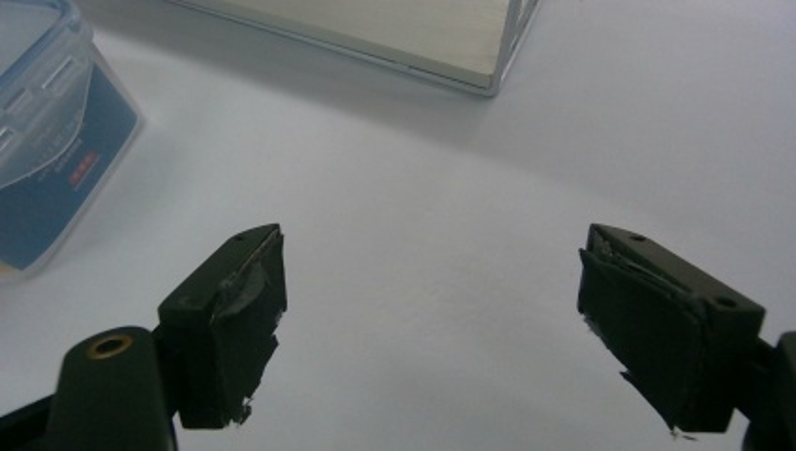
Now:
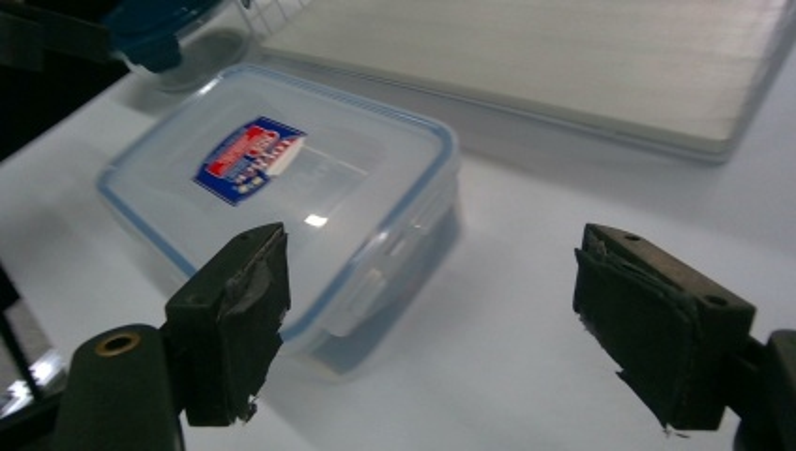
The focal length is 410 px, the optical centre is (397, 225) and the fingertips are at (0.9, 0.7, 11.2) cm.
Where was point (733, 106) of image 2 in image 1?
[497, 45]
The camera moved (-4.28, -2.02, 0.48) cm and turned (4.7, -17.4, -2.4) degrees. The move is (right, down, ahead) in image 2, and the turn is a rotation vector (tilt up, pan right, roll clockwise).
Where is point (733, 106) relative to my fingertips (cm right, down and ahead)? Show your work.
In image 1: (497, 45)
Lens distortion: small
Without the rotation = (497, 45) rotated by (-4.7, 17.4, 2.4) degrees = (646, 70)
Parallax in x = 646 - 733 = -87 px
Pixels from centre = 646 - 397 = 249 px
Depth = (focal length * move right - pixels from centre * move ahead) / parallax = (410 * (-4.28) - 249 * 0.48) / (-87) = (-1754.8 - 119.52) / (-87) = -1874.32 / (-87) = 21.5 cm
Right of the camera: about 17.8 cm
Down from the camera: about -6.3 cm
Offset = (right, down, depth) - fingertips = (17.8, -6.3, 21.5) - (0.9, 0.7, 11.2) = (16.9, -7.0, 10.3) cm
Would the fingertips close on that exact spot? no
